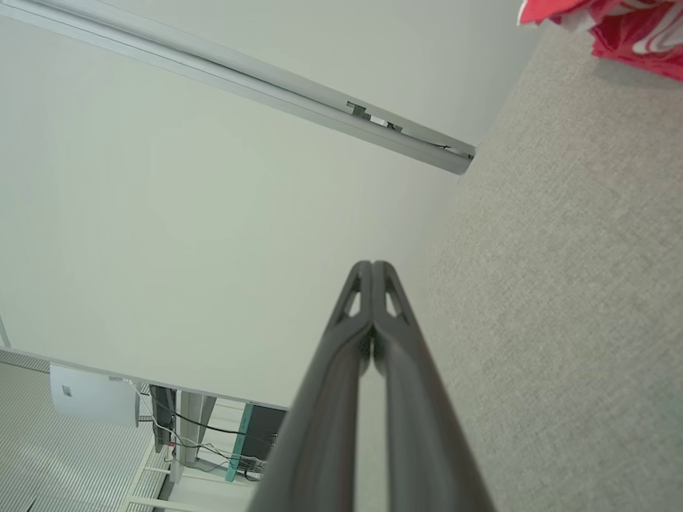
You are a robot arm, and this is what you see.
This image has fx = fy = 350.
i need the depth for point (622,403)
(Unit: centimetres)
13.6

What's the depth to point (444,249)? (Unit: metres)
0.363

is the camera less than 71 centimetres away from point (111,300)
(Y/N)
N

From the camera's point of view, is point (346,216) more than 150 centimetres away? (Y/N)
N

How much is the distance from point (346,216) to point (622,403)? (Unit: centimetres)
65.2

